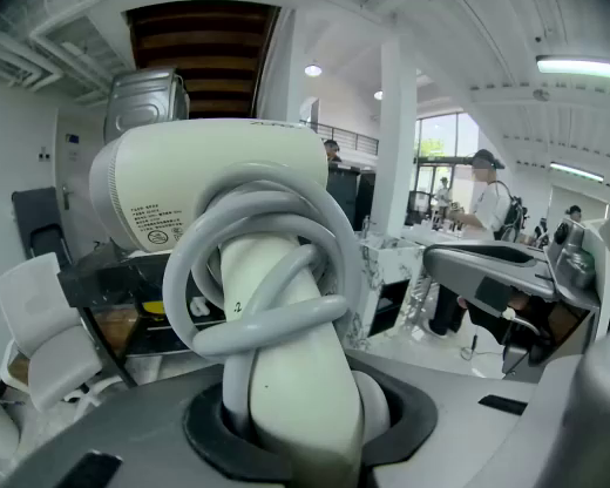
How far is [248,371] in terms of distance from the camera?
0.059 m

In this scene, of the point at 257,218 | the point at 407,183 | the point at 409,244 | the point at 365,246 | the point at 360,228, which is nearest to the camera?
the point at 257,218

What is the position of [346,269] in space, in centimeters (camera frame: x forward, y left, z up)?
(9.3, -2.2, -1.3)

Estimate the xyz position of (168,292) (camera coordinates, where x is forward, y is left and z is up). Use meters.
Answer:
(0.070, 0.065, -0.022)

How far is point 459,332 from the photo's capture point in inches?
50.87

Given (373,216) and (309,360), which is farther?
(373,216)

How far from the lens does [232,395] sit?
0.054 metres

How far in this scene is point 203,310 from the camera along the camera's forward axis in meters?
0.855

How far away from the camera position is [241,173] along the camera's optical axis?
0.084 meters

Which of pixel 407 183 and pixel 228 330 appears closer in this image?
pixel 228 330

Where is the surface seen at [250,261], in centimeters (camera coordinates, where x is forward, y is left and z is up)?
(8.5, 2.7, -0.8)

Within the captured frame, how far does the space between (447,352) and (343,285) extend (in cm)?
180.3

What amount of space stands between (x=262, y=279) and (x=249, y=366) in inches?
1.50

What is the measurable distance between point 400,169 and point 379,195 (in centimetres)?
28.5

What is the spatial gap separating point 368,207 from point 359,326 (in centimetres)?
121.9

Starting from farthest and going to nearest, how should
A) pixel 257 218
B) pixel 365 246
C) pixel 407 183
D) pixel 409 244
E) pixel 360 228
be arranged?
pixel 360 228, pixel 407 183, pixel 409 244, pixel 365 246, pixel 257 218

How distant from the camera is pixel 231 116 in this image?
6.328ft

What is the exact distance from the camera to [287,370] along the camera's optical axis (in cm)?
5.9

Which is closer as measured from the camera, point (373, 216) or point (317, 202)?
point (317, 202)

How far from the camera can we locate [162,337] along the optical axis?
74.4cm

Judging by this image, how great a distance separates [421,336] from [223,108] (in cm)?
313.6

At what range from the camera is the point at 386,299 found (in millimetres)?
1020

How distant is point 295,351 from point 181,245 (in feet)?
0.224
